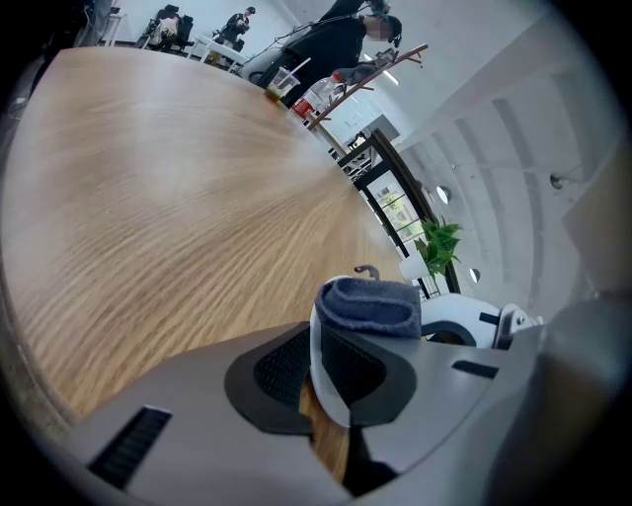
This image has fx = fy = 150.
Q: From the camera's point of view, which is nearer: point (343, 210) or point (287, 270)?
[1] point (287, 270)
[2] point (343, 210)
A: 1
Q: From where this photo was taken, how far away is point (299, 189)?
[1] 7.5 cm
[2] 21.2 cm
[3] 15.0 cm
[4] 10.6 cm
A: 2
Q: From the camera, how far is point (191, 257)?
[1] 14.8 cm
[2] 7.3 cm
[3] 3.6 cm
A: 2
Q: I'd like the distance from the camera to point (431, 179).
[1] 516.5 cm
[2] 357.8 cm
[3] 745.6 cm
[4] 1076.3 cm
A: 2
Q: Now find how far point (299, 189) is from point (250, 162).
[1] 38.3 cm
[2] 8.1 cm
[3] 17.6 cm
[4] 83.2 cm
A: 2
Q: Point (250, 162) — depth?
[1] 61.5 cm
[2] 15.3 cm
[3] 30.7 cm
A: 2
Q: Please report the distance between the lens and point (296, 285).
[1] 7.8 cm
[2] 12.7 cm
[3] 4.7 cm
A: 2
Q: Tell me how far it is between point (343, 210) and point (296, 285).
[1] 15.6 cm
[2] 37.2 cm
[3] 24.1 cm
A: 3
